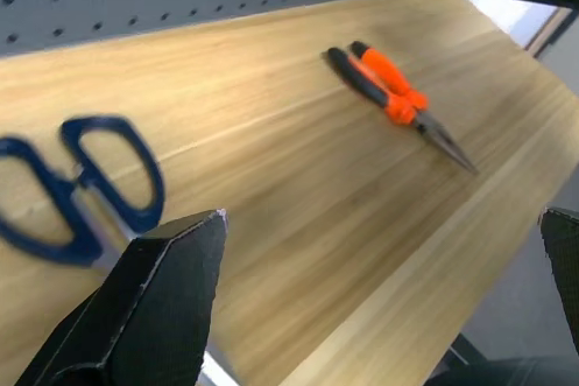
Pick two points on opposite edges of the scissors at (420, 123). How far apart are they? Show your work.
True size ≈ 14.8 cm
Endpoints: (353, 56), (467, 169)
Size in pixels = sqrt((467 - 353)^2 + (169 - 56)^2) = 161 px
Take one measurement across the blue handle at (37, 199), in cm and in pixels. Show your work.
True size ≈ 3.8 cm
Endpoints: (2, 237), (58, 177)
Size in pixels = sqrt((58 - 2)^2 + (237 - 177)^2) = 82 px
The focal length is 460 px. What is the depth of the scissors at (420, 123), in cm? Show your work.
Distance = focal length * true size / size in pixels = 460 * 14.8 / 161 = 42.3 cm
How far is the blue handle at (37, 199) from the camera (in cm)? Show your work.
Distance = focal length * true size / size in pixels = 460 * 3.8 / 82 = 21.3 cm
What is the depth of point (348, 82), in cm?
38.6
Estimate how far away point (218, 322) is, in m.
0.232
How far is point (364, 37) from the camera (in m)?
0.454
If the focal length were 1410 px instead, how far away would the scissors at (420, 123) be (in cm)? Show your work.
Distance = focal length * true size / size in pixels = 1410 * 14.8 / 161 = 129.6 cm
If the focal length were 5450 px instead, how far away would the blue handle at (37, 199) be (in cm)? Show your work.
Distance = focal length * true size / size in pixels = 5450 * 3.8 / 82 = 252.6 cm
